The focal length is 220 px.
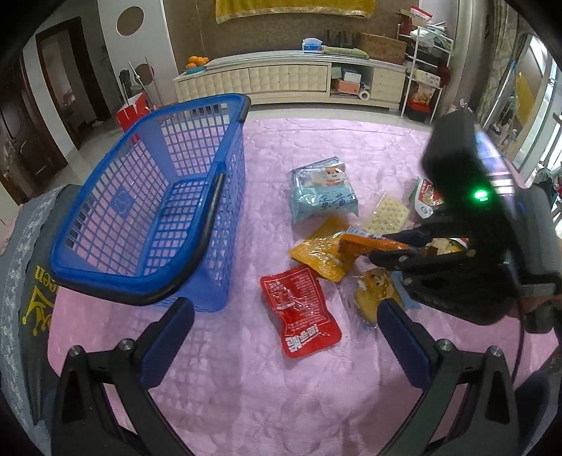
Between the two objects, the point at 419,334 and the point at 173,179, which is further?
the point at 173,179

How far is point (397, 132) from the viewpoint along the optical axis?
15.59 inches

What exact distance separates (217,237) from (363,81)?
5.626ft

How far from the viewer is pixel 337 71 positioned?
3.849ft

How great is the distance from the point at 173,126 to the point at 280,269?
0.257m

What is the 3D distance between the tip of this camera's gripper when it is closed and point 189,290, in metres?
0.074

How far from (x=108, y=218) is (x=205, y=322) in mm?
172

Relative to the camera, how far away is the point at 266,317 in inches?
8.12

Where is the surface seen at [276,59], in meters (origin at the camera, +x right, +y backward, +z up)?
(-0.056, -1.079, 1.175)

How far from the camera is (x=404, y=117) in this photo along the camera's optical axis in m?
1.338

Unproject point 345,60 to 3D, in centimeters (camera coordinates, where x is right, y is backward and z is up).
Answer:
(41.3, -105.5, 119.5)

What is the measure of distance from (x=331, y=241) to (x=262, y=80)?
1.476m

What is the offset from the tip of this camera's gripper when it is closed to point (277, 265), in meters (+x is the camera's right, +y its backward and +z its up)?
(-0.008, -0.108, 0.002)

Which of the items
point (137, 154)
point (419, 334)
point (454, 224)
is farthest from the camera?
point (137, 154)

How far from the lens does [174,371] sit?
17.1 cm

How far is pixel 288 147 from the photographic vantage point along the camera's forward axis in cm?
36.2

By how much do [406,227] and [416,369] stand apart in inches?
9.32

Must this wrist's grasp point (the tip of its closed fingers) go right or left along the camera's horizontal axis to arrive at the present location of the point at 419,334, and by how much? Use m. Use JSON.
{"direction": "right", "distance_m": 0.056}

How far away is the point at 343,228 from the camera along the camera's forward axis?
0.847 ft

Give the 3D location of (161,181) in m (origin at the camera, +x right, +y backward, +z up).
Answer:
(-0.200, -0.299, 0.087)

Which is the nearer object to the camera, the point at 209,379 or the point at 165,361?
the point at 165,361

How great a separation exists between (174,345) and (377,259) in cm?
17.6

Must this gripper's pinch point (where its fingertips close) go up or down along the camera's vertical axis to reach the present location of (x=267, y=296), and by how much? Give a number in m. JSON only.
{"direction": "down", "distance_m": 0.027}

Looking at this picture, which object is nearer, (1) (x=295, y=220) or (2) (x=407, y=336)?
(2) (x=407, y=336)

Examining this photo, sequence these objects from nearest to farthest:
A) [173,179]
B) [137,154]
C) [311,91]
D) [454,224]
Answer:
[454,224], [137,154], [173,179], [311,91]

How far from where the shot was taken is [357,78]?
1.181 metres

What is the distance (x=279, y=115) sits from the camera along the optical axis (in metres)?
1.311
